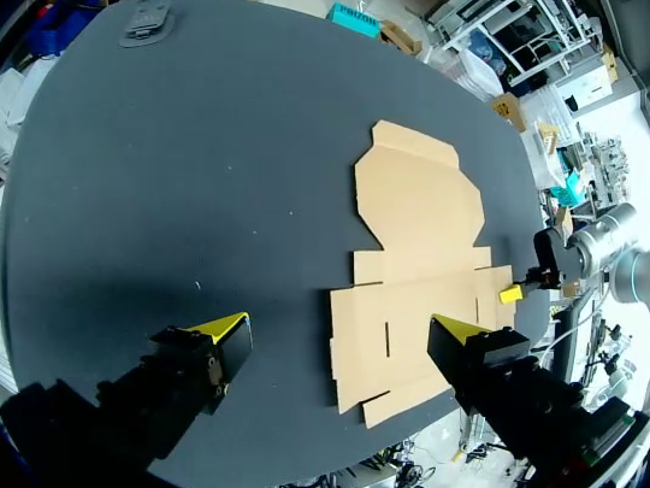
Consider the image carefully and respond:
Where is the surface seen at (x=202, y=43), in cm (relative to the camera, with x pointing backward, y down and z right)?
(-22.8, -25.7, -16.8)

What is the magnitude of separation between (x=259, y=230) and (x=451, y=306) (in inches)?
11.15

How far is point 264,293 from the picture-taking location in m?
0.230

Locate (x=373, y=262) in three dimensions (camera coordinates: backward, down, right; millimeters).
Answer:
(-283, 21, 55)

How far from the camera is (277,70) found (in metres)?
0.268

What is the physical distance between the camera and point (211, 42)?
0.233 meters

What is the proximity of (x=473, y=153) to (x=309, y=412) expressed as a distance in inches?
20.29

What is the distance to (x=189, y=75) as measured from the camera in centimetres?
21.9

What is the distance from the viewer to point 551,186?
952mm

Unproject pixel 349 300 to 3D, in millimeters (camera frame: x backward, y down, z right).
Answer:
(-261, 59, 25)

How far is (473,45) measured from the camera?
1.893m

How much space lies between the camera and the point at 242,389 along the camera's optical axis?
205 millimetres

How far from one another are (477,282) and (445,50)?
3069 millimetres

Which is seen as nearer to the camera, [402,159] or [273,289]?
[273,289]

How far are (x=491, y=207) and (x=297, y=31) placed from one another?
474mm

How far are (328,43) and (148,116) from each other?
0.945 feet

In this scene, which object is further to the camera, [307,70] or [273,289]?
[307,70]

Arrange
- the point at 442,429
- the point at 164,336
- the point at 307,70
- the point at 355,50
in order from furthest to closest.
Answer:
1. the point at 442,429
2. the point at 355,50
3. the point at 307,70
4. the point at 164,336

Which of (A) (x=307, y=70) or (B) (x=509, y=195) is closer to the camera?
(A) (x=307, y=70)

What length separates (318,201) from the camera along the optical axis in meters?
0.267

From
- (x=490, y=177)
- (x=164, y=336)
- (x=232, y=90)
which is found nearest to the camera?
(x=164, y=336)

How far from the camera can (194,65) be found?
222 mm

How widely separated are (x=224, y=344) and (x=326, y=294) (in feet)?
0.575
